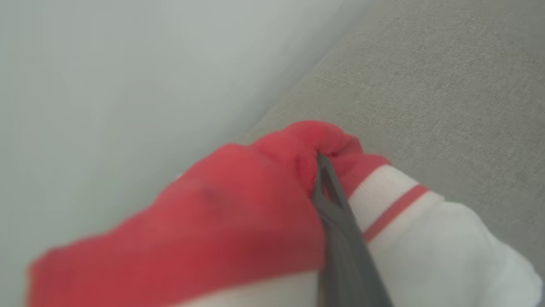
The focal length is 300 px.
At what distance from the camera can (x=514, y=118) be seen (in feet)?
0.828

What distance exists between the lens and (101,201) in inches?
18.41

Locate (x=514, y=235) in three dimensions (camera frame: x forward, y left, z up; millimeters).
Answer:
(208, -192, -66)

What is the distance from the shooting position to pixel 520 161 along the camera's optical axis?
232mm

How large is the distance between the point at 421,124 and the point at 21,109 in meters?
0.428

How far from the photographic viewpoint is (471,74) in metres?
0.294

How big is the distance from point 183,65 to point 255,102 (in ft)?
0.542

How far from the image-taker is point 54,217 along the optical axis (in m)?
0.434

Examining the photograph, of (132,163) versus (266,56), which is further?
(266,56)

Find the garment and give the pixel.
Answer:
[231, 218]

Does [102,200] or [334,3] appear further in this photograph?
[334,3]

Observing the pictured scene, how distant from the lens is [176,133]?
19.43 inches

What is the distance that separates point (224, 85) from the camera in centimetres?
50.6

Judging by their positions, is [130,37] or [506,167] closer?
[506,167]

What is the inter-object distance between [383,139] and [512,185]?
12.1 cm

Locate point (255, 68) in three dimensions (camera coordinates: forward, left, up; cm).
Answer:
(53.2, 2.9, 15.3)

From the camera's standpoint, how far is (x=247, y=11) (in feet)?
1.515

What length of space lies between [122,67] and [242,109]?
0.216 metres
